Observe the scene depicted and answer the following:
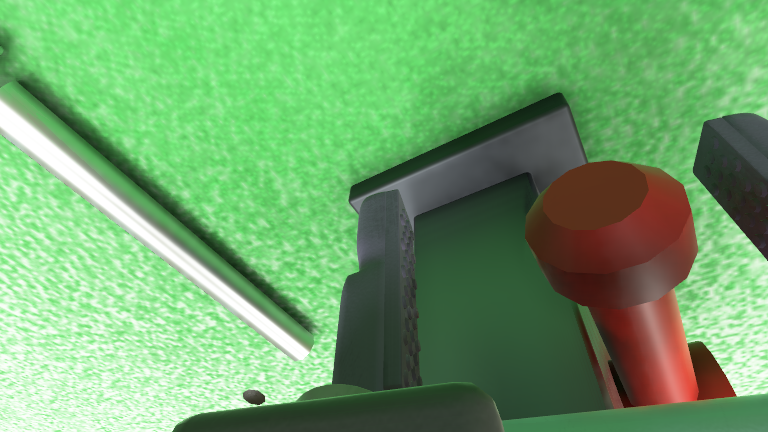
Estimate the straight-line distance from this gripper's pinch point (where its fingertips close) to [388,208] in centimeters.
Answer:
1.1

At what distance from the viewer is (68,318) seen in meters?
0.26

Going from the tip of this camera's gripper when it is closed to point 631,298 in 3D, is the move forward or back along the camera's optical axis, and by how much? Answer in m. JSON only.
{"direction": "back", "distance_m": 0.034}

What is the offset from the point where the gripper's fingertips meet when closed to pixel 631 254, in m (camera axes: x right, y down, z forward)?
(0.039, 0.009, -0.040)

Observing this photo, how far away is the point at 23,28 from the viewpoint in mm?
145

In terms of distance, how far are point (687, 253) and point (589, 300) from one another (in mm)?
20

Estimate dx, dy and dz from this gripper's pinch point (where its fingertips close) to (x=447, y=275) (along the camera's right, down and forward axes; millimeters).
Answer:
(15, 22, 27)

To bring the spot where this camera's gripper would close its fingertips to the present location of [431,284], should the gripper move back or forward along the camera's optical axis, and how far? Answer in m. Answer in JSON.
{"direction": "forward", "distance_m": 0.028}

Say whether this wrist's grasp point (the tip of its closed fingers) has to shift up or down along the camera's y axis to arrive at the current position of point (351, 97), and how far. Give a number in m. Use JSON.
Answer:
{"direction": "up", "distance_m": 0.041}

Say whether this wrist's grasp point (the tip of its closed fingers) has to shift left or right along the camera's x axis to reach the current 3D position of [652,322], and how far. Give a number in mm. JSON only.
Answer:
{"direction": "right", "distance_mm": 55}

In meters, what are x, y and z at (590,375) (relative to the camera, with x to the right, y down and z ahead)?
(0.048, 0.037, 0.101)

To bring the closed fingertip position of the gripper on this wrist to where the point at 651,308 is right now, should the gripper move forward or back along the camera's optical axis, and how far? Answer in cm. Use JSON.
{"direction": "back", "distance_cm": 2.3}

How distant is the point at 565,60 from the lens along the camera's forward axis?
14.3cm

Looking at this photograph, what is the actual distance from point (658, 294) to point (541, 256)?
0.074 ft

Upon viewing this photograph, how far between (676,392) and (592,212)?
7.3cm

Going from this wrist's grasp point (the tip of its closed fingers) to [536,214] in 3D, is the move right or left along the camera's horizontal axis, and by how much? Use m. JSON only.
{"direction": "right", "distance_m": 0.027}

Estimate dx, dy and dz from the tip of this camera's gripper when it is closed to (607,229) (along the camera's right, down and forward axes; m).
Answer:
(0.035, 0.004, -0.038)

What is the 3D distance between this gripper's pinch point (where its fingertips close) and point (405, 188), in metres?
0.05

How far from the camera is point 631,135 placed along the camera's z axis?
0.526 ft

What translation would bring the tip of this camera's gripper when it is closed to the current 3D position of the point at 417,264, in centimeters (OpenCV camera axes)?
(0.6, 2.0, 3.9)
